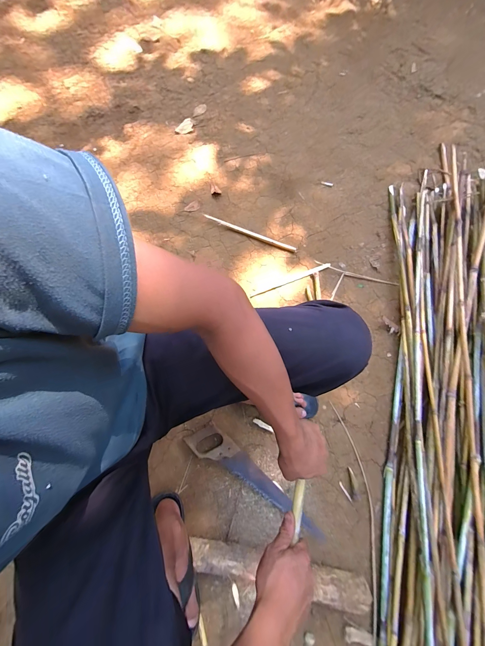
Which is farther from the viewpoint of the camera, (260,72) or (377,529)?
(260,72)

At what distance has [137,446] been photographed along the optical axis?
441mm

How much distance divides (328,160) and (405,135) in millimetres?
375

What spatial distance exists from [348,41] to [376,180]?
0.951 m

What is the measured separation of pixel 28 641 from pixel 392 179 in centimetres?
148.4

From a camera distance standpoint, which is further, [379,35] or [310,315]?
[379,35]

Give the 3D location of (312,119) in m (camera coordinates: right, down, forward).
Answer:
(0.320, -0.925, 1.231)

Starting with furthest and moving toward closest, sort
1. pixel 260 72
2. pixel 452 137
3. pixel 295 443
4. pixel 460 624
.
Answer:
pixel 260 72
pixel 452 137
pixel 460 624
pixel 295 443

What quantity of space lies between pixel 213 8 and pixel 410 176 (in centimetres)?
149.6

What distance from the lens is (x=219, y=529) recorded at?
709 mm

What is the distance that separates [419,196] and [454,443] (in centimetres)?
89.2

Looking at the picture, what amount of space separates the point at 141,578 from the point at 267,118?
155.4 centimetres

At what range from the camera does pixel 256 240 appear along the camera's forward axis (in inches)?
39.72

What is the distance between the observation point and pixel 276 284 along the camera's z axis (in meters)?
0.949

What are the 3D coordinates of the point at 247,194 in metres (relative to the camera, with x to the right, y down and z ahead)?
(0.018, -0.513, 1.080)

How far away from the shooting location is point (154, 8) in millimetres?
1515

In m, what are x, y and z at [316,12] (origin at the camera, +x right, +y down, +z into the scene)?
(0.421, -1.777, 1.548)

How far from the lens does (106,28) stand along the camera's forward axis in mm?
1416

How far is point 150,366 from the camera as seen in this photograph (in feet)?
1.452

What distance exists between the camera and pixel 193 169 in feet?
3.665

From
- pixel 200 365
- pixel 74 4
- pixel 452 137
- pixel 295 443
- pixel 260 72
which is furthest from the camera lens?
pixel 74 4

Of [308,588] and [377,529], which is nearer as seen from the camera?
[308,588]

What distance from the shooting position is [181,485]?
75.0cm
